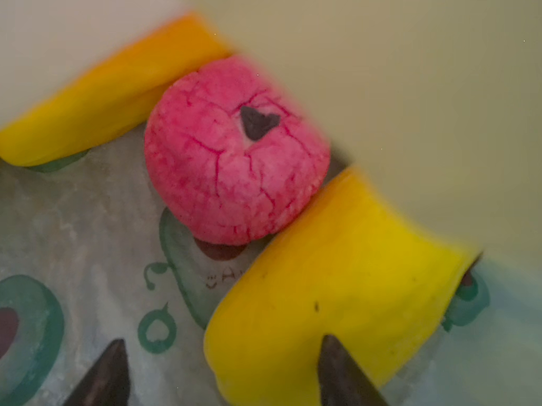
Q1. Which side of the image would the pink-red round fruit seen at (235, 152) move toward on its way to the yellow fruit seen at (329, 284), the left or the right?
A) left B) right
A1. B

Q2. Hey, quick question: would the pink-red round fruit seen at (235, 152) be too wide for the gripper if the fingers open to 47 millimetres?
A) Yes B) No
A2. A

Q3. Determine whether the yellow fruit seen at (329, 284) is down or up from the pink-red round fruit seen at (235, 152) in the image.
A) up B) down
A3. B

